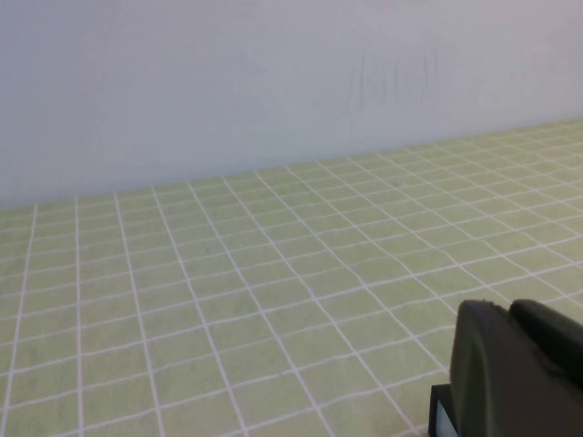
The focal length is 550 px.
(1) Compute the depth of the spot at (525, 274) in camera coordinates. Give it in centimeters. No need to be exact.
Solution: 51 cm
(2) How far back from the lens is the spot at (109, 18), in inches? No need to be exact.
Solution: 26 in
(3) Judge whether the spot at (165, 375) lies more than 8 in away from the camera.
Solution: yes
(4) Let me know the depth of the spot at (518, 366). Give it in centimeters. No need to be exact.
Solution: 8 cm
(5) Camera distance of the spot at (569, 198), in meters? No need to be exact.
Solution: 0.67 m
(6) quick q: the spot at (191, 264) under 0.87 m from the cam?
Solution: yes
